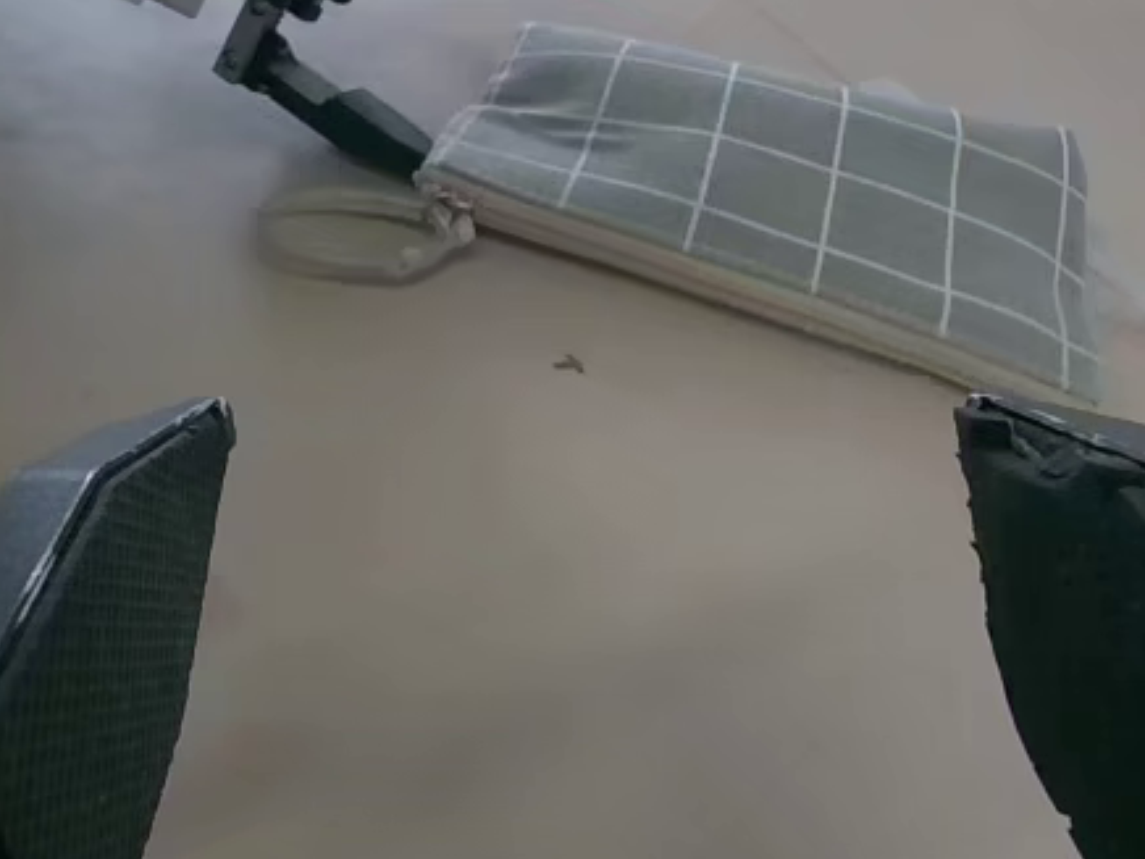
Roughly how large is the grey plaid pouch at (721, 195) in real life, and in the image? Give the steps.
Actual size ~ 21.6 cm
Edges: (443, 136), (1085, 272)
Size in pixels = sqrt((1085 - 443)**2 + (272 - 136)**2) = 656 px
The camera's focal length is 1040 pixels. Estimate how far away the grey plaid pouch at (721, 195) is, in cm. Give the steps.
Depth = focal length * actual size / size in pixels = 1040 * 21.6 / 656 = 34.2 cm
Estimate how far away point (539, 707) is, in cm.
21.9
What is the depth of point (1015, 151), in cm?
35.9
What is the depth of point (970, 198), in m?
0.343
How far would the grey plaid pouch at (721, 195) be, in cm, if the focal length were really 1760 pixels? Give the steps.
Depth = focal length * actual size / size in pixels = 1760 * 21.6 / 656 = 58.0 cm
